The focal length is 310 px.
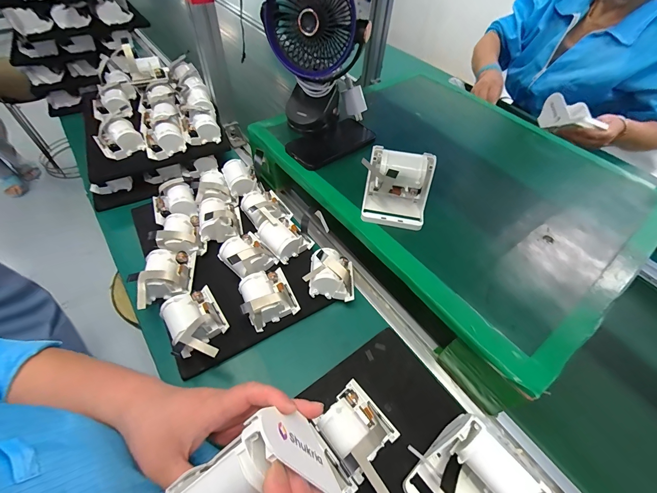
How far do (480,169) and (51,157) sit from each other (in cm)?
252.6

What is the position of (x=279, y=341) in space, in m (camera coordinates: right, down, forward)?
(-0.071, 0.139, 0.447)

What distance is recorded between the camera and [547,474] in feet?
1.229

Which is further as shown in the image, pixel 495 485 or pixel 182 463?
pixel 495 485

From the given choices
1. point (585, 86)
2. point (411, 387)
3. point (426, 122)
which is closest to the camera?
point (411, 387)

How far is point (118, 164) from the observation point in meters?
0.578

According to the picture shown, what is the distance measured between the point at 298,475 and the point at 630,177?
71.3 centimetres

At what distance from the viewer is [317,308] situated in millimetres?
468

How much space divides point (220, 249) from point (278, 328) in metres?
0.160

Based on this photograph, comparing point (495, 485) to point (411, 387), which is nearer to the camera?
point (495, 485)

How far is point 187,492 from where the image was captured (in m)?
0.197

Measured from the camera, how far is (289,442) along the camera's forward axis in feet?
0.705

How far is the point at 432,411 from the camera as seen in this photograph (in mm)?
381

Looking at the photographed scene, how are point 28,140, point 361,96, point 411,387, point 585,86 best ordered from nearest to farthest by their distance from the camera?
1. point 411,387
2. point 361,96
3. point 585,86
4. point 28,140

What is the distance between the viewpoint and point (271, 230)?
0.513 m

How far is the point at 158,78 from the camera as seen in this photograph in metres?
0.695

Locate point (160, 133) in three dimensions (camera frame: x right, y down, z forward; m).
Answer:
(-0.309, -0.209, 0.564)

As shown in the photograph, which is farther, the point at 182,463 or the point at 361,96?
the point at 361,96

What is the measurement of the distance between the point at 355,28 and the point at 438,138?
331 mm

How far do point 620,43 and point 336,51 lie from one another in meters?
0.745

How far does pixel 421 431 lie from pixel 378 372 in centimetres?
8.2

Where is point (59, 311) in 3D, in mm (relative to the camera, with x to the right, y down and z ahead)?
(-695, 169, 791)

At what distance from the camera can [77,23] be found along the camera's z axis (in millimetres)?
737
